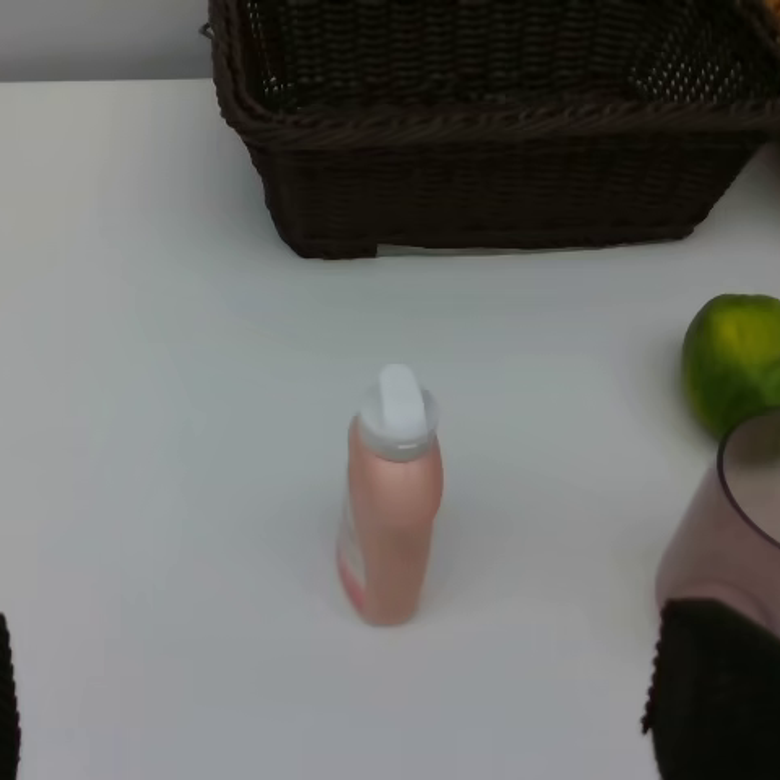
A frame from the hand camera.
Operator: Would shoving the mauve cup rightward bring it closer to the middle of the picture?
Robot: no
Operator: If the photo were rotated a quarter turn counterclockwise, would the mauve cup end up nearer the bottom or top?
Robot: top
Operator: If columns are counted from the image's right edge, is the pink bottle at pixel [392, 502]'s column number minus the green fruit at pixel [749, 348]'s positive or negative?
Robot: positive
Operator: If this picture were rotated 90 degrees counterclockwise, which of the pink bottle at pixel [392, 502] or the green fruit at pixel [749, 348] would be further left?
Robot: the green fruit
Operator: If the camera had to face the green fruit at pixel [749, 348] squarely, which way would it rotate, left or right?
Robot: right
